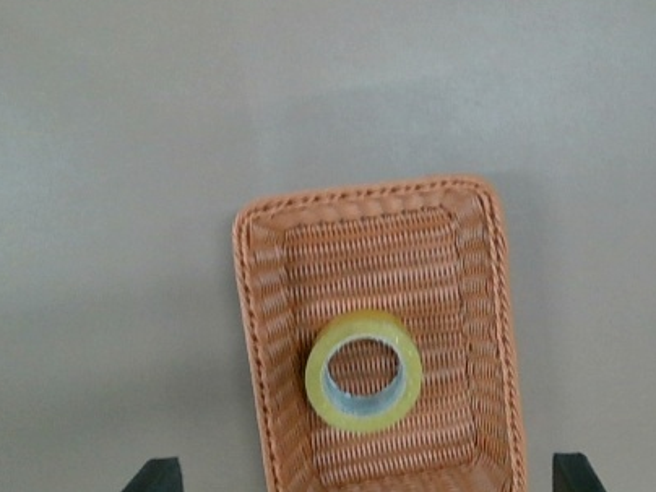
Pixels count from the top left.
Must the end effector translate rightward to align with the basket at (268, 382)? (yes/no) No
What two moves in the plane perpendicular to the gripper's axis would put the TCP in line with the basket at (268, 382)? Left 0.117 metres; down 0.123 metres
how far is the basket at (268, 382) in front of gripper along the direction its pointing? 0.411 metres
